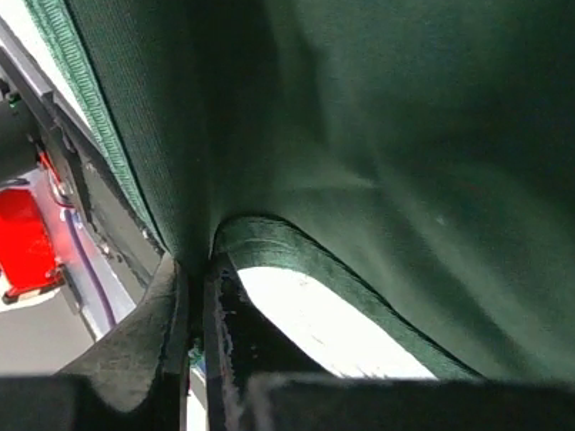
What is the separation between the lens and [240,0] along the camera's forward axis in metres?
0.125

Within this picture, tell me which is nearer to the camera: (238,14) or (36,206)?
(238,14)

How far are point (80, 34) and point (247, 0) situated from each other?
1.38 inches

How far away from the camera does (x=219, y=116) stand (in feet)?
0.463

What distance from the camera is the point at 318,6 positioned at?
0.374 ft

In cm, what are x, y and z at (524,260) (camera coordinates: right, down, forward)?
(3.8, 0.7, 10.8)

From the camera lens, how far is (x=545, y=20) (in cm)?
8.0

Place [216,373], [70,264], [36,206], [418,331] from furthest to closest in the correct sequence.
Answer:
1. [36,206]
2. [70,264]
3. [418,331]
4. [216,373]

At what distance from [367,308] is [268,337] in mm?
71

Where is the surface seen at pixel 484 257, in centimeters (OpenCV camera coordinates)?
(3.4, 0.7, 11.5)

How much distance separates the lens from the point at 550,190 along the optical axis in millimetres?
95

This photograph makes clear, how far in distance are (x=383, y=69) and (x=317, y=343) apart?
0.097 meters

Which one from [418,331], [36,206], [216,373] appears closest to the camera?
[216,373]

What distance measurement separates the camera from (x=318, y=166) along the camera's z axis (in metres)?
0.137

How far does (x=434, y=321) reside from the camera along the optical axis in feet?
0.467

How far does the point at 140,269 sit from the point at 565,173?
343 mm

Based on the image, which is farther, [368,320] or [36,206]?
[36,206]

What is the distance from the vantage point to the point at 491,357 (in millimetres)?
132

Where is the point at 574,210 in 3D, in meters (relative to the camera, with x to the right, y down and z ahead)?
(0.040, -0.001, 0.094)

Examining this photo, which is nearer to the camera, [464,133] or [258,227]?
[464,133]

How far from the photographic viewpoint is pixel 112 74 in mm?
123

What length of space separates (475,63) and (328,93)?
37 millimetres
